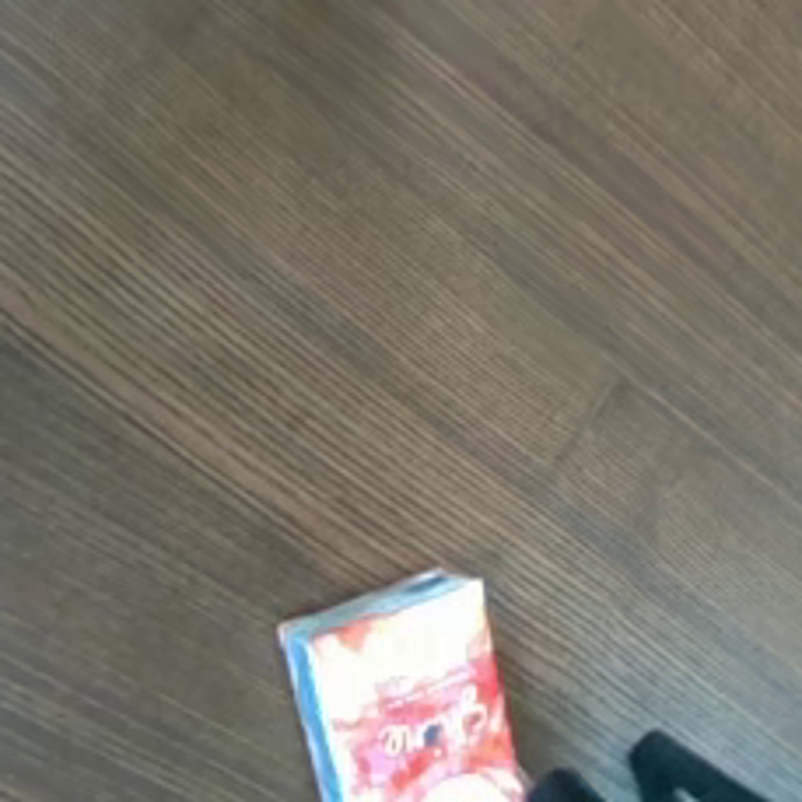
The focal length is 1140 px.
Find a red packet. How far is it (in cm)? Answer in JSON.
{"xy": [393, 667], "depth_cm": 29.3}
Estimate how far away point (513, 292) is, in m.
0.346
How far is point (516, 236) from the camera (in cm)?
34.7
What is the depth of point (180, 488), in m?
0.299
